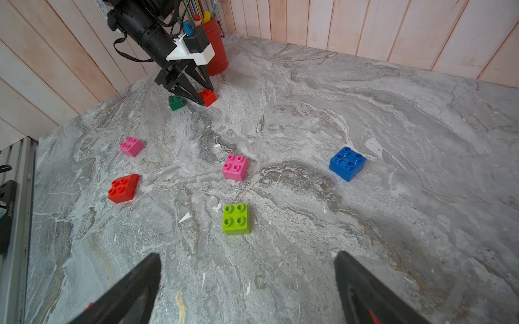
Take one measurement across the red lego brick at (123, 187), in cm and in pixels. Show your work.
Physical span ≈ 3.9 cm
Opposite edges: (112, 184), (134, 191)
Apparent span = √((134 − 112)² + (191 − 184)²) = 23 px
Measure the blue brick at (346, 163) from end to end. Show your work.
Physical span ≈ 3.7 cm
Opposite edges: (338, 175), (355, 152)
Apparent span = √((355 − 338)² + (175 − 152)²) = 29 px
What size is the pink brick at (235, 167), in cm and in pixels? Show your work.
Physical span ≈ 3.6 cm
Opposite edges: (232, 179), (238, 156)
Apparent span = √((238 − 232)² + (179 − 156)²) = 24 px
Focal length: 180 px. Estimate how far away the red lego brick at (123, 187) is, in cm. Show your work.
Distance from the camera = focal length × physical span / apparent span = 180 × 3.9 / 23 = 30.5 cm
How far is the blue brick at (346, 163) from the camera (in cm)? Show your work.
Distance from the camera = focal length × physical span / apparent span = 180 × 3.7 / 29 = 23.0 cm
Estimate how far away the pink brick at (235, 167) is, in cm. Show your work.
Distance from the camera = focal length × physical span / apparent span = 180 × 3.6 / 24 = 27.0 cm
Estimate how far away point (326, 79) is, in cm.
40.0
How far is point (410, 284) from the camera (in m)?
0.174
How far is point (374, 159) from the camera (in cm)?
26.0
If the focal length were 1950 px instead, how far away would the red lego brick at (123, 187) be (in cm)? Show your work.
Distance from the camera = focal length × physical span / apparent span = 1950 × 3.9 / 23 = 330.7 cm
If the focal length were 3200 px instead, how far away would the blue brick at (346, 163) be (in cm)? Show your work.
Distance from the camera = focal length × physical span / apparent span = 3200 × 3.7 / 29 = 408.3 cm
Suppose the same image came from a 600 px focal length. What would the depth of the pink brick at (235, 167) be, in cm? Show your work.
Distance from the camera = focal length × physical span / apparent span = 600 × 3.6 / 24 = 90.0 cm
